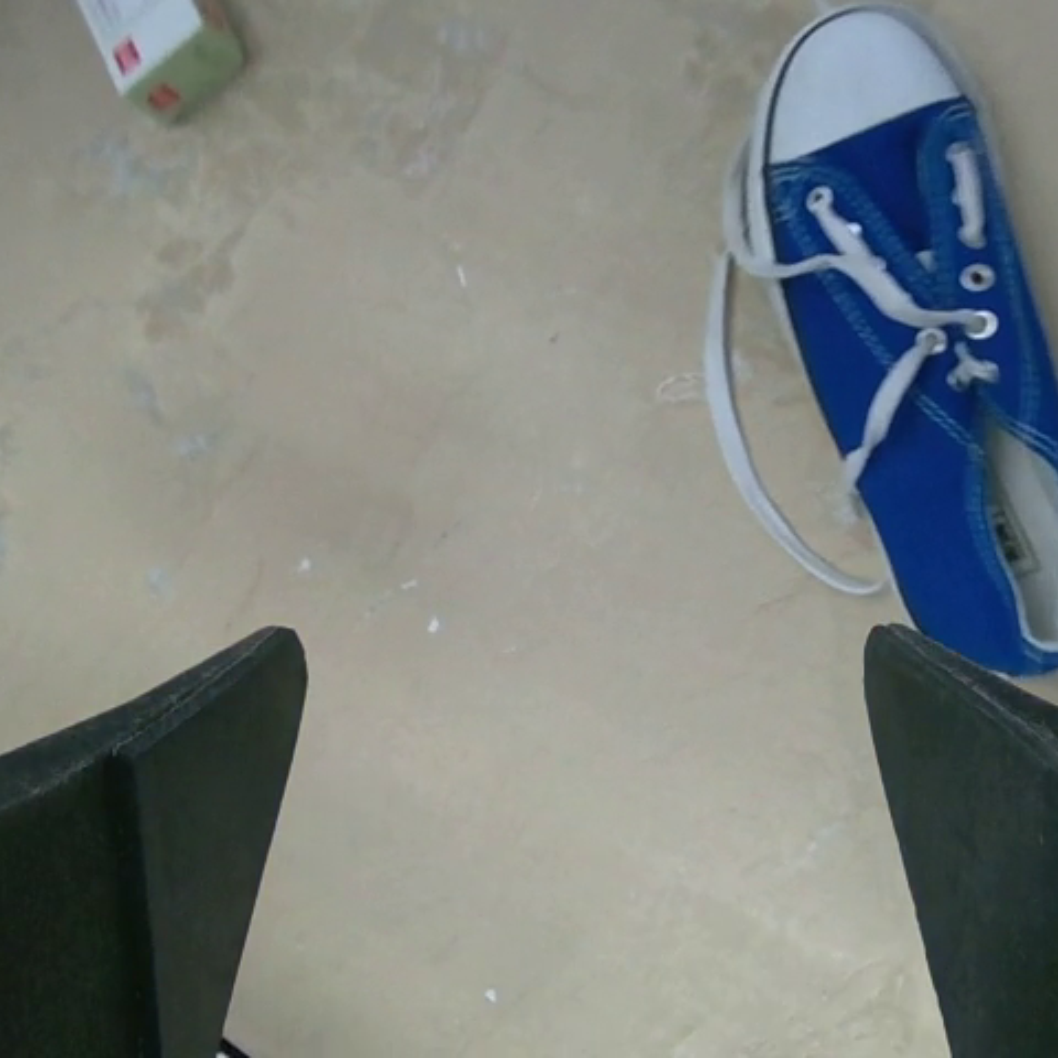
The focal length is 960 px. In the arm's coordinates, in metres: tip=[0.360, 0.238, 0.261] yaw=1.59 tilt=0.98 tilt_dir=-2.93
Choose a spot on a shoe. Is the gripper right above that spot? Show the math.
Shoe: at (929, 419)
Spot straight below the gripper: (753, 615)
Gap right in the picture ≈ 0.065 m
Gap up in the picture ≈ 0.069 m
Picture right, in the arm's axes = (cos(yaw), sin(yaw)) = (cos(1.59), sin(1.59)) = (-0.019, 1.000)
Picture up, in the arm's axes = (-sin(yaw), cos(yaw)) = (-1.000, -0.019)
Move = gap right × picture right + gap up × picture up = 0.065 × (-0.019, 1.000) + 0.069 × (-1.000, -0.019) = (-0.070, 0.064) m
Target = tip + move = (0.360, 0.238) + (-0.070, 0.064) = (0.290, 0.302) m
Distance to move = √((-0.070)² + 0.064²) = 0.095 m
Lined up (within 0.02 m)? 0.095 ≥ 0.02, so no
